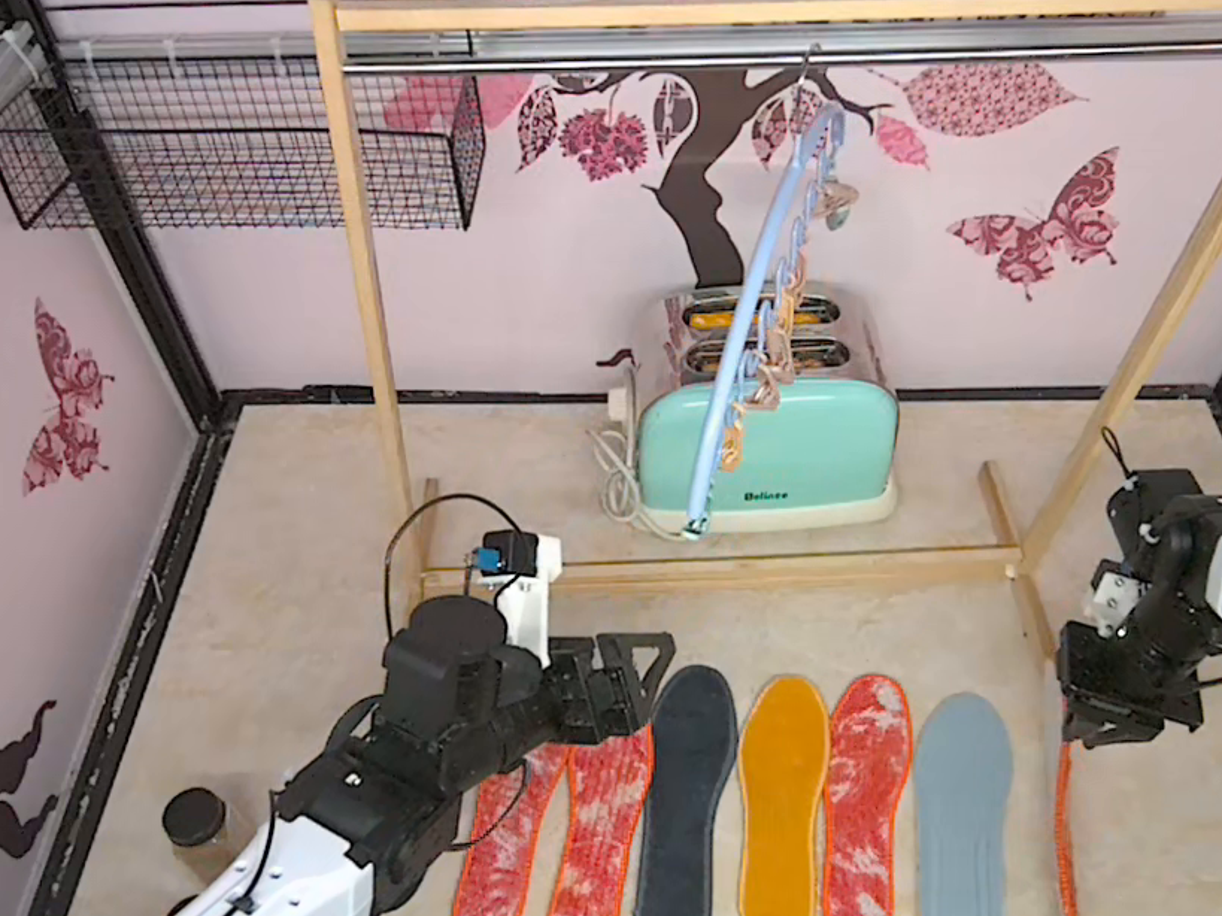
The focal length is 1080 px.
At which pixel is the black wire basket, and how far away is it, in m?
(199, 166), 1.076 m
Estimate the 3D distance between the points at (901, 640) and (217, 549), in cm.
70.0
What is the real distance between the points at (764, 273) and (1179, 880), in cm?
61.9
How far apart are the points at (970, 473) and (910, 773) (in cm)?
36.8
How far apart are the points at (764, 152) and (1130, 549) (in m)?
0.53
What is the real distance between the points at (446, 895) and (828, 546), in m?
0.50
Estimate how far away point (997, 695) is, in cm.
99.8
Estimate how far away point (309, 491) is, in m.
1.19
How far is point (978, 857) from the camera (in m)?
0.89
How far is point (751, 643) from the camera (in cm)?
103.4
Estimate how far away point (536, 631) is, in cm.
71.4
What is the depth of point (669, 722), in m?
0.98
